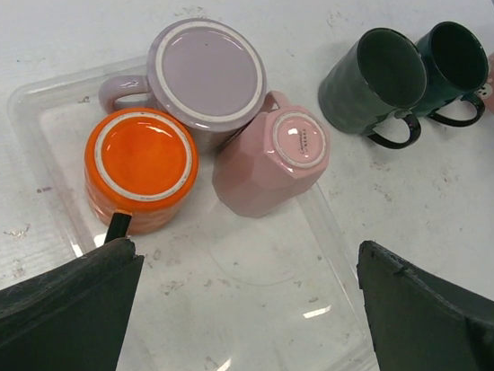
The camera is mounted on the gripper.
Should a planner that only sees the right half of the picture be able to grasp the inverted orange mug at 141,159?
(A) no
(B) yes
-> (A) no
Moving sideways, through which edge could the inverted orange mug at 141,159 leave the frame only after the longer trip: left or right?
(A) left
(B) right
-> (B) right
